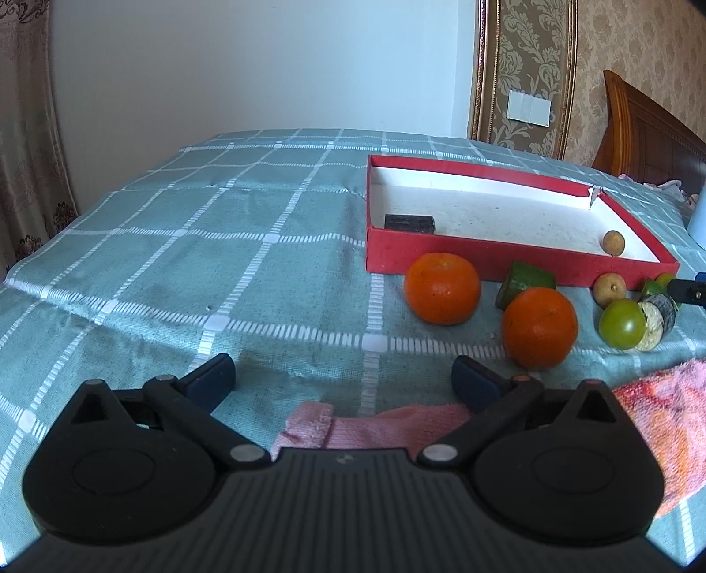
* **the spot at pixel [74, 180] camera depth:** 733 mm.
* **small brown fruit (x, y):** [613, 243]
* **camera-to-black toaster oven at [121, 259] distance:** Black toaster oven not found.
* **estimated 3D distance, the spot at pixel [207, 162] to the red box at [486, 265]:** 424 mm.
